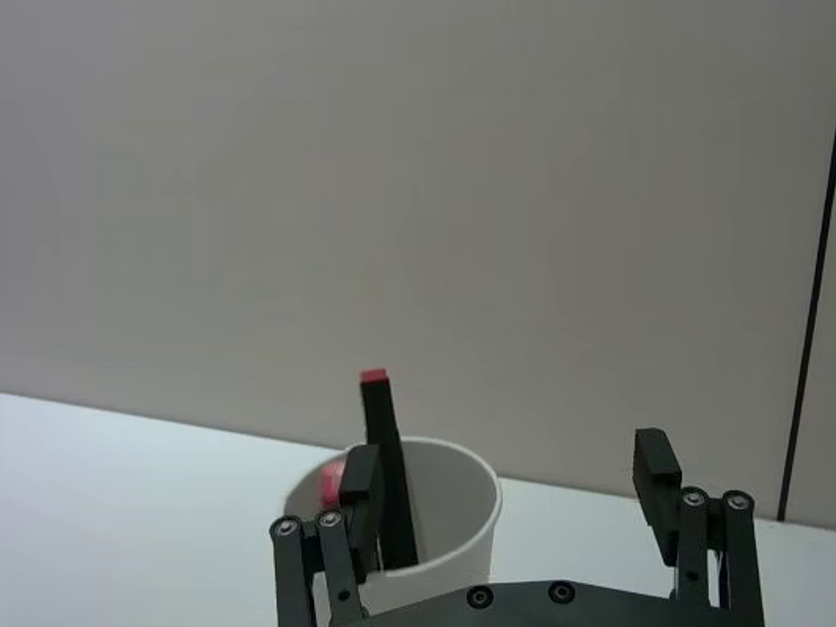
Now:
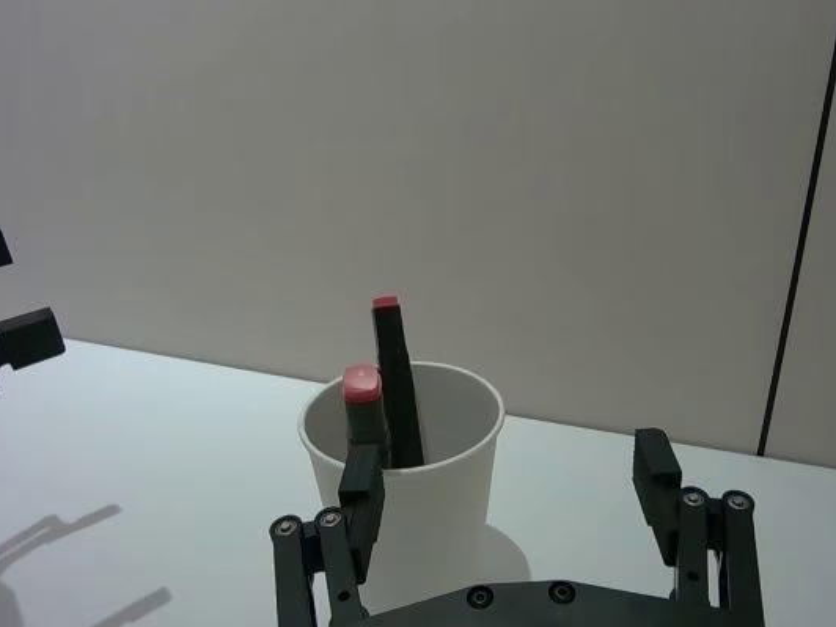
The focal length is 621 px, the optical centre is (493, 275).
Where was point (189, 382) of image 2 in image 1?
[166, 447]
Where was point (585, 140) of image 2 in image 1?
[582, 189]
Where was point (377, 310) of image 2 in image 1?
[365, 384]
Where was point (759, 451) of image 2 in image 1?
[780, 515]
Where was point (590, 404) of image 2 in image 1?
[594, 466]
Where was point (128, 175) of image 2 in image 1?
[101, 229]
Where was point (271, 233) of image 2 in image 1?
[252, 288]
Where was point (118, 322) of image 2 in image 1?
[92, 382]
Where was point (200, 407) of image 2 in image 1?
[176, 476]
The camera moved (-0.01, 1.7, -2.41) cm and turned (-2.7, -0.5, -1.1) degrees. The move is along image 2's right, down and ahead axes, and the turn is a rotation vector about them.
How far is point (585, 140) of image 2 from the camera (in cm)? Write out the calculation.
Same point in image 1: (582, 189)
Lens distortion: small
Corrected for the turn = (582, 189) rotated by (2.7, 0.5, 1.1) degrees = (590, 161)
Parallax in y = 161 - 140 = 21 px
Pixels from centre = 161 - 275 = -114 px
Depth = (focal length * move down - pixels from centre * move ahead) / parallax = (621 * 1.7 - (-114) * (-2.41)) / 21 = (1055.7 - 274.74) / 21 = 780.96 / 21 = 37.2 cm
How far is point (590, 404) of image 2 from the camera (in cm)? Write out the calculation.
Same point in image 1: (594, 466)
Lens distortion: small
Corrected for the turn = (594, 466) rotated by (2.7, 0.5, 1.1) degrees = (595, 437)
Parallax in y = 437 - 404 = 33 px
Pixels from centre = 437 - 275 = 162 px
Depth = (focal length * move down - pixels from centre * move ahead) / parallax = (621 * 1.7 - 162 * (-2.41)) / 33 = (1055.7 - (-390.42)) / 33 = 1446.12 / 33 = 43.8 cm
